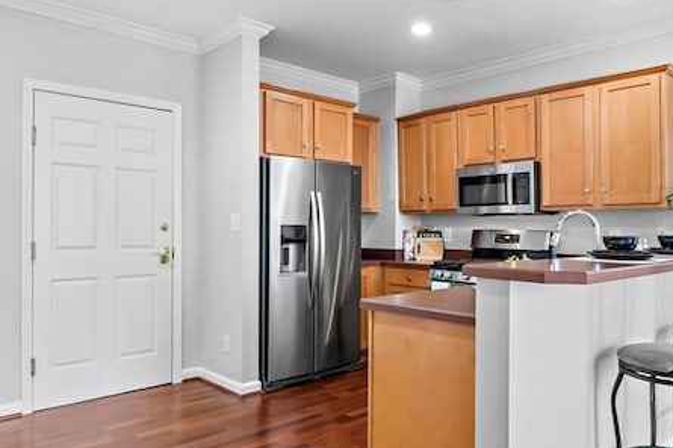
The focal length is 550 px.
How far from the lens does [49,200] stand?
3.70 meters

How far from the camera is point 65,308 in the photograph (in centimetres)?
375

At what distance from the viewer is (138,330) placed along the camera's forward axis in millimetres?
4042

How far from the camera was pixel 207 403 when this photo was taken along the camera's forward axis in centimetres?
368

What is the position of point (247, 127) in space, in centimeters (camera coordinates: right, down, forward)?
(-62, -67, 399)

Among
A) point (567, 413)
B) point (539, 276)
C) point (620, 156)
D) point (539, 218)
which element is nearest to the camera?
point (539, 276)

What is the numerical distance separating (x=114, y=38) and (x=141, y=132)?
64 centimetres

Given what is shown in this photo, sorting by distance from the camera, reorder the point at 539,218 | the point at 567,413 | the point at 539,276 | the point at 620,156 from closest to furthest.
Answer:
the point at 539,276 → the point at 567,413 → the point at 620,156 → the point at 539,218

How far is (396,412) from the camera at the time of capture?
2087 mm

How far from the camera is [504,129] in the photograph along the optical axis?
14.4 feet

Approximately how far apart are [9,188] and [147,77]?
121 cm

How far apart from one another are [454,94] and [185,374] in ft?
11.0

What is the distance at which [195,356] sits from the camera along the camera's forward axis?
433 cm

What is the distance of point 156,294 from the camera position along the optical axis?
13.6 feet

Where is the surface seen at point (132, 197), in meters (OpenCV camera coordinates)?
(-1.44, -0.18, 4.03)

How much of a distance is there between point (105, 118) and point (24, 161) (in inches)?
23.0

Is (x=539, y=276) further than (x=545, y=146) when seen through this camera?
No

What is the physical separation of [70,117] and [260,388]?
2224mm

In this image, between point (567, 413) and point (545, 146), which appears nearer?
point (567, 413)

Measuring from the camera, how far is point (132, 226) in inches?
159

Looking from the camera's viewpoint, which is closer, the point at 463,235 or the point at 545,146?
the point at 545,146

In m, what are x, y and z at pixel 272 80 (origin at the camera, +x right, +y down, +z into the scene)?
(-0.55, -1.24, 4.96)

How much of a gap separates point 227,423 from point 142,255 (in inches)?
57.2
